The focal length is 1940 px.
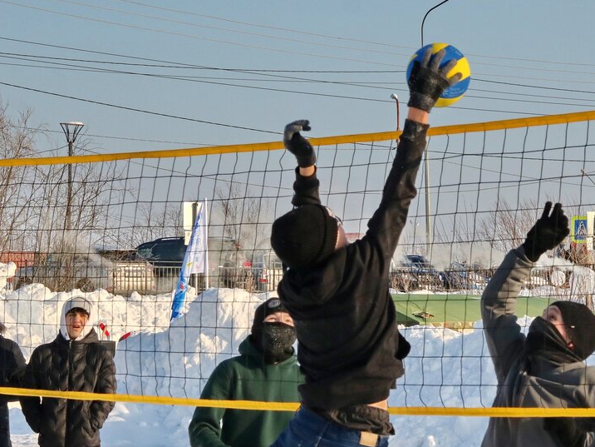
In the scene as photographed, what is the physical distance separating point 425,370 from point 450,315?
0.73 metres

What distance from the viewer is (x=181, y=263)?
24194 millimetres

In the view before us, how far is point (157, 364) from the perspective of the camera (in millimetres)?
23555

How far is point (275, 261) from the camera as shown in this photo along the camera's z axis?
16361mm

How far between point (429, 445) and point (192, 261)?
145 inches

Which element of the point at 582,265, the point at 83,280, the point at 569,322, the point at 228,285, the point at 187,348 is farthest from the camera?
the point at 187,348

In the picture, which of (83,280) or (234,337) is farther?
(234,337)

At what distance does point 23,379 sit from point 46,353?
0.33 m

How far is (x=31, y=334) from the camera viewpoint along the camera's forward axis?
2801 cm

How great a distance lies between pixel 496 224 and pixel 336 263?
405cm

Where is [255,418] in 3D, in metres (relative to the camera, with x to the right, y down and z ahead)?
(-0.23, 1.05, 10.47)

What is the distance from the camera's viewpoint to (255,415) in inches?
413

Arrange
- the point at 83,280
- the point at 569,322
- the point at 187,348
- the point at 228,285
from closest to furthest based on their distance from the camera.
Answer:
the point at 569,322, the point at 83,280, the point at 228,285, the point at 187,348

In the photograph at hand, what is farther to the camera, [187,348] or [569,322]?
[187,348]

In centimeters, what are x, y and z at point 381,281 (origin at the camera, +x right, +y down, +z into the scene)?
(30, 21, 695)

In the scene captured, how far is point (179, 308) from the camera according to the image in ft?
81.6

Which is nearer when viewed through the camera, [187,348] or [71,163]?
[71,163]

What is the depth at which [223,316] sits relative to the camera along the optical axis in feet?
84.9

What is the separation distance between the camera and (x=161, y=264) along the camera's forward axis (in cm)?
2422

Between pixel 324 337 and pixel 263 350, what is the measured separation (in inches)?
142

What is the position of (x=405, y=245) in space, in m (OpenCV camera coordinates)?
(0.67, 0.13, 11.97)

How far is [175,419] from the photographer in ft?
70.3

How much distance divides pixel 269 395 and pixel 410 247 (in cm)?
190
